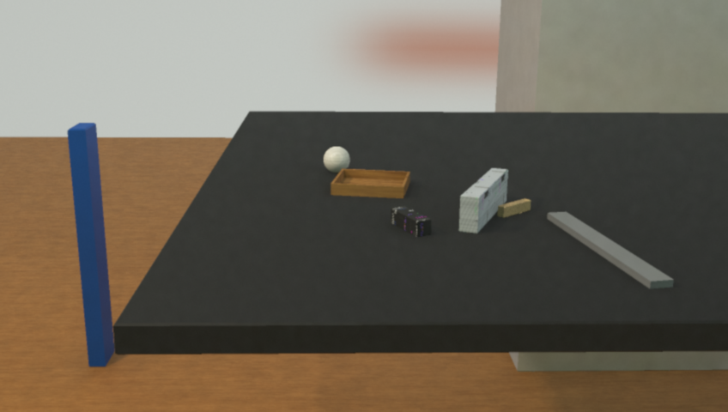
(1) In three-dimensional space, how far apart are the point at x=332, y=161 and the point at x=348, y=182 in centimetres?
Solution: 6.2 centimetres.
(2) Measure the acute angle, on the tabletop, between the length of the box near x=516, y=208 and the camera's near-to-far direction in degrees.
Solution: 49 deg.
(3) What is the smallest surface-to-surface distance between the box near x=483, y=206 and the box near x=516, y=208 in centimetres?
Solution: 0.5 centimetres.
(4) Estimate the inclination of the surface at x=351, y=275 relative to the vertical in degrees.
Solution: 90 deg.
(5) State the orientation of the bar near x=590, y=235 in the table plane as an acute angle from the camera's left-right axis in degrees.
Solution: 78 deg.
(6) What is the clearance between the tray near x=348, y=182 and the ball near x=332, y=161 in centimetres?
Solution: 2.3 centimetres.
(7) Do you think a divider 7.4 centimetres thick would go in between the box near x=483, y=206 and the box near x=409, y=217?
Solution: Nope.
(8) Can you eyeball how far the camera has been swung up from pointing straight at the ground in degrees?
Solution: 74 deg.
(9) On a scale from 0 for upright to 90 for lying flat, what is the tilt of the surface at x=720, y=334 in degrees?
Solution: 0 deg.
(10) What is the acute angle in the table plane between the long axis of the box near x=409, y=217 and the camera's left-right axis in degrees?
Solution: 63 deg.
